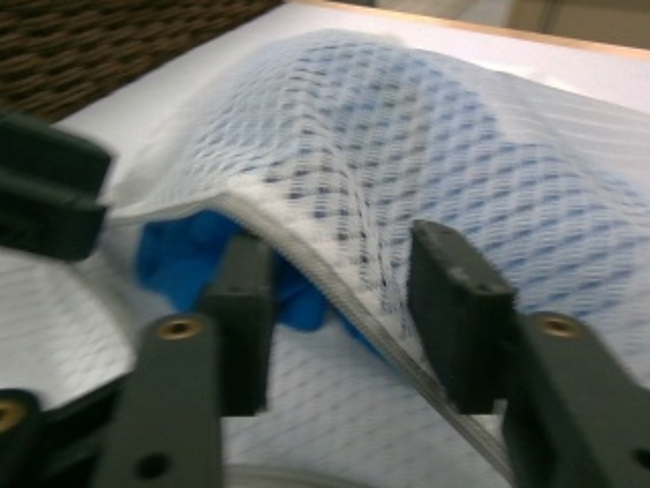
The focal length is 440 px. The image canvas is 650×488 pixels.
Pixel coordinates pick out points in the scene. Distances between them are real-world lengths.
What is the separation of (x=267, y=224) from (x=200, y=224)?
0.061 m

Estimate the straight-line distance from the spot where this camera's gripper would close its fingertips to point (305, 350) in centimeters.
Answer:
5.5

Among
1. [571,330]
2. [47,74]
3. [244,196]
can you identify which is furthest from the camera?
[47,74]

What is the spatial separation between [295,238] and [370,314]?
0.024m

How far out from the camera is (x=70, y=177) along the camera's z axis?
163mm

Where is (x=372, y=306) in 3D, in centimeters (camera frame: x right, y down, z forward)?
(1.1, 1.4, 10.0)

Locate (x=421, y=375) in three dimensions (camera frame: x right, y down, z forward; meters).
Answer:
(0.021, 0.028, 0.095)

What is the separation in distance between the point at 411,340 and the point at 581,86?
11.76 inches

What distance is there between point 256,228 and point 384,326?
0.036 meters

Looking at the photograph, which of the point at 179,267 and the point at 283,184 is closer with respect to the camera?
the point at 283,184

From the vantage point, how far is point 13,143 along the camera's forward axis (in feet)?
0.496

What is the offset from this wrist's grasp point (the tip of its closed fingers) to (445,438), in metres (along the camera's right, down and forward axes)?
(0.030, 0.053, 0.023)

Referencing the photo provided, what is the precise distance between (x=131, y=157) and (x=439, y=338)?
8.99 inches

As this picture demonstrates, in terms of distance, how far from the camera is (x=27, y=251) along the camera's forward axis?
13.1cm

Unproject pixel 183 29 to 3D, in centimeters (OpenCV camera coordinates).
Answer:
(-11.4, -17.3, 35.2)

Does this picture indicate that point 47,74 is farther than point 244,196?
Yes

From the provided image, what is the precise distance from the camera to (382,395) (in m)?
0.145

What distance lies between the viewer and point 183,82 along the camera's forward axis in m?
0.327

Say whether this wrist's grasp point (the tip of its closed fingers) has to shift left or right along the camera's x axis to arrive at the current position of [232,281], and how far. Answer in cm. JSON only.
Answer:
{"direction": "left", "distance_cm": 2.4}

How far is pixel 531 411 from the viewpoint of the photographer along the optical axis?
0.066 metres

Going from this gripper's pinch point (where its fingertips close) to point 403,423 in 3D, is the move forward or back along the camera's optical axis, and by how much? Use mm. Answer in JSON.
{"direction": "forward", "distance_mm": 26}

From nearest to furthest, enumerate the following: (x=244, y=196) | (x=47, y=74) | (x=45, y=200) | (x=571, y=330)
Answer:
(x=571, y=330), (x=244, y=196), (x=45, y=200), (x=47, y=74)

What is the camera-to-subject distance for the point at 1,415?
0.057 meters

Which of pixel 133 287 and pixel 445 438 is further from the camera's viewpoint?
pixel 133 287

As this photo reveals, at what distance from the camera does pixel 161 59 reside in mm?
344

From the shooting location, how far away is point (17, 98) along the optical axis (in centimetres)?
25.9
